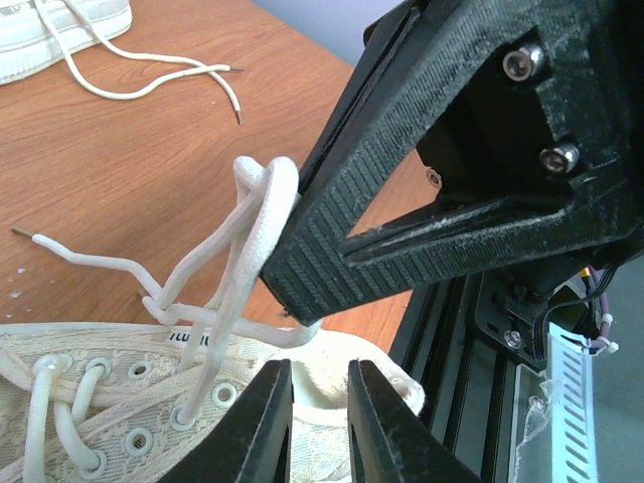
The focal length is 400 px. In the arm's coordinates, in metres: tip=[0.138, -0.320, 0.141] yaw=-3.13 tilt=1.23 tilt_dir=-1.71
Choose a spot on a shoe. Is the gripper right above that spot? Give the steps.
Shoe: pixel (108, 427)
Where the gripper would land: below the picture
Error right in the picture ~ -0.049 m
Error up in the picture ~ 0.006 m
Picture right, in the arm's axes = (cos(yaw), sin(yaw)) = (cos(-3.13), sin(-3.13)) = (-1.000, -0.012)
Picture up, in the arm's axes = (-sin(yaw), cos(yaw)) = (0.012, -1.000)
Move = error right * picture right + error up * picture up = -0.049 * (-1.000, -0.012) + 0.006 * (0.012, -1.000) = (0.049, -0.005) m
Goal = tip + move = (0.138, -0.320) + (0.049, -0.005) = (0.187, -0.325) m
Distance to move = sqrt(0.049**2 + (-0.005)**2) = 0.049 m
Lined up (within 0.02 m)? 0.049 >= 0.02, so no
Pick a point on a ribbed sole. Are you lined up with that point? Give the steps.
Ribbed sole: pixel (23, 60)
Where the gripper would land: below the picture
Error right in the picture ~ -0.199 m
Error up in the picture ~ 0.262 m
Picture right, in the arm's axes = (cos(yaw), sin(yaw)) = (cos(-3.13), sin(-3.13)) = (-1.000, -0.012)
Picture up, in the arm's axes = (-sin(yaw), cos(yaw)) = (0.012, -1.000)
Move = error right * picture right + error up * picture up = -0.199 * (-1.000, -0.012) + 0.262 * (0.012, -1.000) = (0.202, -0.260) m
Goal = tip + move = (0.138, -0.320) + (0.202, -0.260) = (0.340, -0.580) m
Distance to move = sqrt(0.202**2 + (-0.260)**2) = 0.329 m
Lined up (within 0.02 m)? 0.329 >= 0.02, so no
